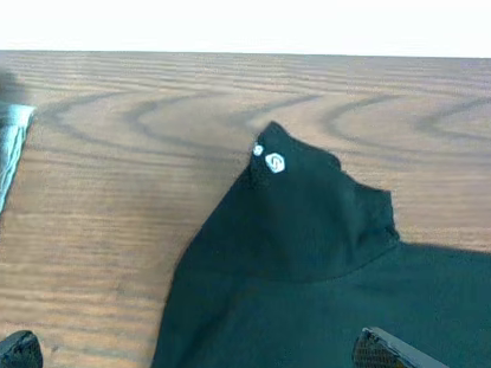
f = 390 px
The gripper stays where it is. In which sideways direction in the picture should the dark fabric seen at x=298, y=272 be moved to line up with it?
left
Would going 0.12 m forward take the gripper's fingertips beyond the dark fabric seen at x=298, y=272? Yes or no?
no
